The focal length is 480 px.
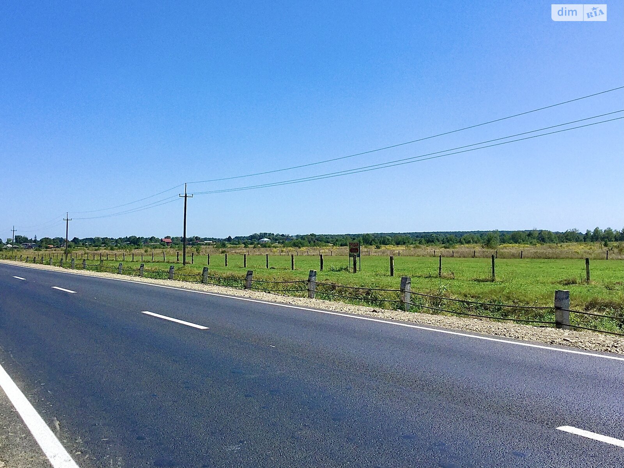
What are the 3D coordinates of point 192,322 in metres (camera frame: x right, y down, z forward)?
(-2.92, 2.15, 11.67)

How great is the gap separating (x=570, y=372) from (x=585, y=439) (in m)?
2.66

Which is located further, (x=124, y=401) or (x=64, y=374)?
(x=64, y=374)

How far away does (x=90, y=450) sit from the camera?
455cm

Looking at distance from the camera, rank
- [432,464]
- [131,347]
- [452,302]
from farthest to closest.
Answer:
1. [452,302]
2. [131,347]
3. [432,464]

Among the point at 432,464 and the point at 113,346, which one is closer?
the point at 432,464

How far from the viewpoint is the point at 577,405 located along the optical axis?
5578 millimetres

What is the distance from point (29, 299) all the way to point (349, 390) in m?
15.1

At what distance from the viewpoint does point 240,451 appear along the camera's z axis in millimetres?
4445

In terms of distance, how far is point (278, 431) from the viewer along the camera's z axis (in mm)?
4879

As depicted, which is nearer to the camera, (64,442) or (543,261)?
(64,442)

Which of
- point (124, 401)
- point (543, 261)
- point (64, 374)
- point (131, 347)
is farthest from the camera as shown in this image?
point (543, 261)

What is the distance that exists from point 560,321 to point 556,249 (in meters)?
61.6

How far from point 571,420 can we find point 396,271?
95.9ft

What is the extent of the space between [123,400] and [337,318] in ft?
23.3

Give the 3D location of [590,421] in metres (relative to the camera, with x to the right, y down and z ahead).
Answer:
(2.96, 1.98, 5.09)

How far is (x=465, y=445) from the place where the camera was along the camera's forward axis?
448 centimetres

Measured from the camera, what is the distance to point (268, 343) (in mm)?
9109

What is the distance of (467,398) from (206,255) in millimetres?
76006

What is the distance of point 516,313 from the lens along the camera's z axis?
14.9m

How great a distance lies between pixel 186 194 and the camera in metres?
53.3

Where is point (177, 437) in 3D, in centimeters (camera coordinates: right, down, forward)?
(-134, 203, 479)

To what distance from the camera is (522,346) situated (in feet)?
28.9
